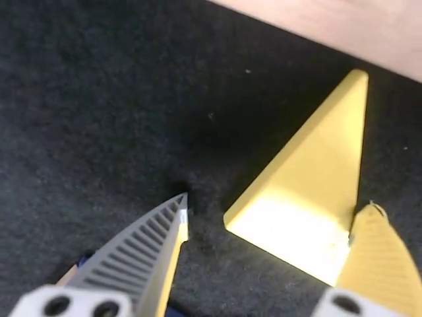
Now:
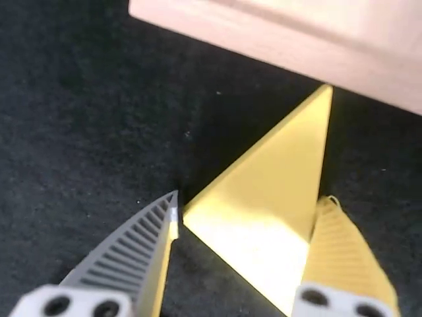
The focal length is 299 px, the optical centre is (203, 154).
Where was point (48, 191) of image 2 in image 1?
[44, 182]
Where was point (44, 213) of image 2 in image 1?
[39, 207]
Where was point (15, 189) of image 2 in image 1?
[2, 182]
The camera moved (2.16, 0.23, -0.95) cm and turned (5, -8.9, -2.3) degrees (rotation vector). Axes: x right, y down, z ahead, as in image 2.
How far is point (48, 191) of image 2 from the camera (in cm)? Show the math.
Same point in image 1: (44, 182)
Lens distortion: small
Corrected for the turn = (44, 182) rotated by (-5, 8.9, 2.3) degrees = (97, 201)
Parallax in x = 97 − 48 = 49 px
Pixels from centre = 97 − 203 = -106 px
Depth = (focal length × move right − pixels from centre × move ahead) / parallax = (299 × 2.16 − (-106) × (-0.95)) / 49 = (645.84 − 100.7) / 49 = 545.14 / 49 = 11.1 cm
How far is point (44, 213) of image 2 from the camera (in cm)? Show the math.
Same point in image 1: (39, 207)
Lens distortion: small
Corrected for the turn = (39, 207) rotated by (-5, 8.9, 2.3) degrees = (90, 224)
Parallax in x = 90 − 44 = 46 px
Pixels from centre = 90 − 203 = -113 px
Depth = (focal length × move right − pixels from centre × move ahead) / parallax = (299 × 2.16 − (-113) × (-0.95)) / 46 = (645.84 − 107.35) / 46 = 538.49 / 46 = 11.7 cm
